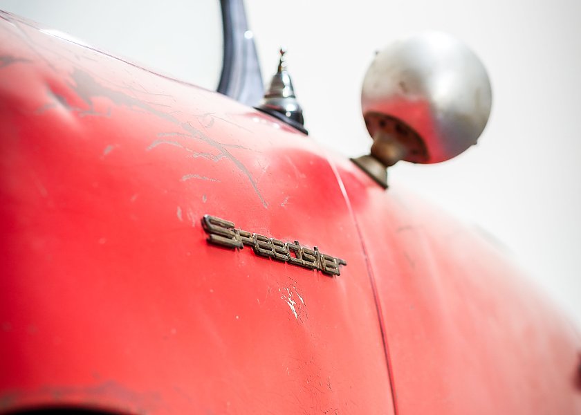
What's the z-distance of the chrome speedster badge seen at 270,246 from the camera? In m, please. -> I'd say 0.710 meters.
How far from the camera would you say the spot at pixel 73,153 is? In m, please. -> It's about 0.603 meters away.
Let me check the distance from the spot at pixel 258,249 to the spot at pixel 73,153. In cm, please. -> It comes to 15.9 centimeters.
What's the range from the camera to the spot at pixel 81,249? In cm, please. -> Roughly 57.5 centimeters from the viewpoint.
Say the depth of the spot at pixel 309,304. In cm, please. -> Close to 73.2 centimeters.
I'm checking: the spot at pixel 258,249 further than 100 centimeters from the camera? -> no
